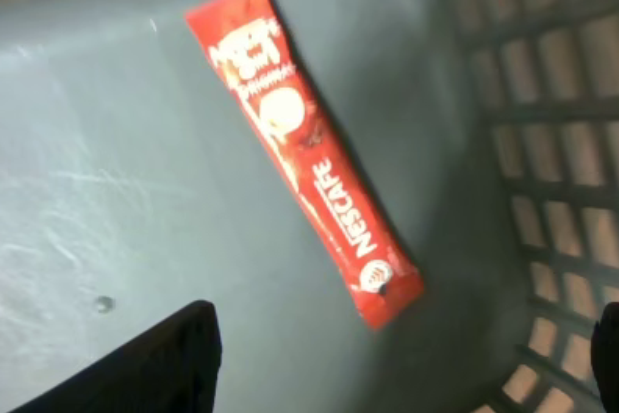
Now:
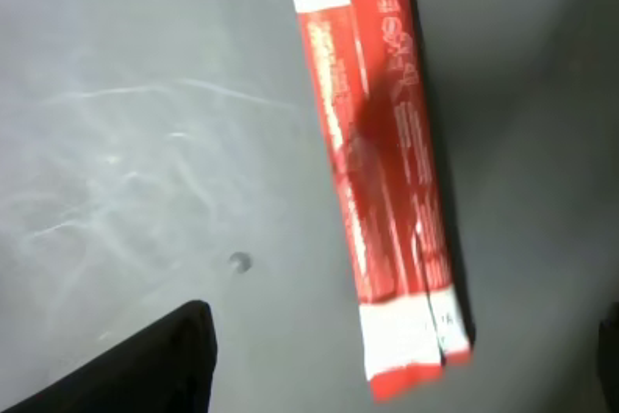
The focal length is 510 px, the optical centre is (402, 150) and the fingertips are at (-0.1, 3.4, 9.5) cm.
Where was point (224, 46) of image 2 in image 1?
[79, 145]
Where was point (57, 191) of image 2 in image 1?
out of view
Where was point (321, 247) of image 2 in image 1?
[169, 283]
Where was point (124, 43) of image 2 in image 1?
out of view
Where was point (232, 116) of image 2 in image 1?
[88, 194]
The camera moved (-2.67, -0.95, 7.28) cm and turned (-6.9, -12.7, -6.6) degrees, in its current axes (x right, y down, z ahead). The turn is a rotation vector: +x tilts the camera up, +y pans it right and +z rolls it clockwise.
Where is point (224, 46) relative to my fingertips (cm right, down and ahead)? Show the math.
Match in image 1: (79, 145)
Lens distortion: small
Corrected for the turn = (79, 145) rotated by (6.9, 12.7, 6.6) degrees = (223, 59)
Shift in y = 59 - 46 = 13 px
Pixels from centre = 59 - 150 = -91 px
Depth = (focal length * move down - pixels from centre * move ahead) / shift = (510 * (-0.95) - (-91) * 7.28) / 13 = (-484.5 - (-662.48)) / 13 = 177.98 / 13 = 13.7 cm
Right of the camera = (x - centre x) * depth / focal length = (224 - 402) * 13.7 / 510 = -4.8 cm
Down from the camera = (y - centre y) * depth / focal length = (46 - 150) * 13.7 / 510 = -2.8 cm
From the fingertips = (right, down, depth) - fingertips = (-4.8, -2.8, 13.7) - (-0.1, 3.4, 9.5) = (-4.7, -6.2, 4.2) cm
Would closing now pinch that exact spot? no
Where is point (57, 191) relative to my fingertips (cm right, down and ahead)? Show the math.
Match in image 1: out of view, so can't triangulate
Depth: about 13.7 cm
Right of the camera = (x - centre x) * depth / focal length = (57 - 402) * 13.7 / 510 = -9.3 cm
Down from the camera = (y - centre y) * depth / focal length = (191 - 150) * 13.7 / 510 = 1.1 cm
From the fingertips = (right, down, depth) - fingertips = (-9.3, 1.1, 13.7) - (-0.1, 3.4, 9.5) = (-9.2, -2.3, 4.2) cm
Would closing now pinch that exact spot? no
